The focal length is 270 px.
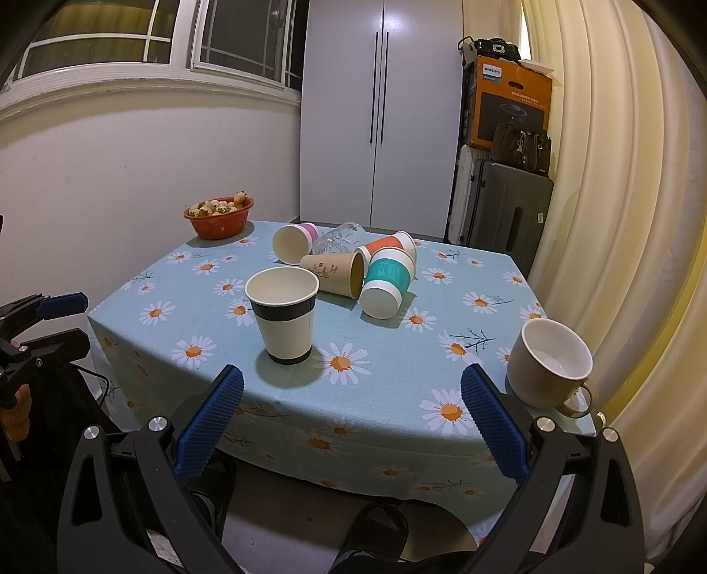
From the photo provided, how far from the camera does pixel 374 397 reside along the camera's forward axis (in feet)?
0.86

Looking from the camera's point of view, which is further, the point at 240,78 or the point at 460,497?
the point at 240,78

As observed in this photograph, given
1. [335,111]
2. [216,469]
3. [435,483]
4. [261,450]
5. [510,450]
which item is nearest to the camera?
[510,450]

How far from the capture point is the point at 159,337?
0.31 m

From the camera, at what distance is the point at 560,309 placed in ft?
3.04

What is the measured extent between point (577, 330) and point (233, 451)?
118.2 cm

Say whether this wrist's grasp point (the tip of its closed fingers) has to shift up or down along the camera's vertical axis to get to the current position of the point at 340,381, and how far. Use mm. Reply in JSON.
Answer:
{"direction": "down", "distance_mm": 57}

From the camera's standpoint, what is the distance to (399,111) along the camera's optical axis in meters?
1.36

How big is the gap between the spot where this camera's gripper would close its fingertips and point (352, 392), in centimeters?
15.3

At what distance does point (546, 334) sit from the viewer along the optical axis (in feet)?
0.88

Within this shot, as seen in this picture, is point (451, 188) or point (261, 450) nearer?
point (261, 450)

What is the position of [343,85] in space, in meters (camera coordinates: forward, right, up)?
(1.332, -0.044, 1.304)

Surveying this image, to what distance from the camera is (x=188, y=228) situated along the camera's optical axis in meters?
0.89

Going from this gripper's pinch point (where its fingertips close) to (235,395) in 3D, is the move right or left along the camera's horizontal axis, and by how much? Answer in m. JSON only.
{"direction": "left", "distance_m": 0.047}

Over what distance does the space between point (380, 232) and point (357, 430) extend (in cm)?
168.3

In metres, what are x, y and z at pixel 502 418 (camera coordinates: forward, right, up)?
(0.071, 0.049, -0.041)

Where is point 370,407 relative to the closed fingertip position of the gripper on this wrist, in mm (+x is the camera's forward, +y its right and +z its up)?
(122, 19, -76)

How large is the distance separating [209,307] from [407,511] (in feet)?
1.93

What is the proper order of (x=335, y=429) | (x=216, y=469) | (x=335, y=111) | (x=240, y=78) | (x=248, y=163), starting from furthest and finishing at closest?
(x=335, y=111), (x=248, y=163), (x=240, y=78), (x=216, y=469), (x=335, y=429)

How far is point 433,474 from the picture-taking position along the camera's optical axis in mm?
264

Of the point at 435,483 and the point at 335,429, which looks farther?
the point at 435,483

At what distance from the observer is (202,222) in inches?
21.39

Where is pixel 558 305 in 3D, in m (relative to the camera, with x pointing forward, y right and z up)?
(0.943, 0.926, -0.052)

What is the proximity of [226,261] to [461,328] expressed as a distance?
1.476ft

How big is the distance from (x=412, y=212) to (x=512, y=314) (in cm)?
142.2

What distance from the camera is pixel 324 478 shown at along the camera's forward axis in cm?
34.7

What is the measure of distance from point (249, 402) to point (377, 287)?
208 mm
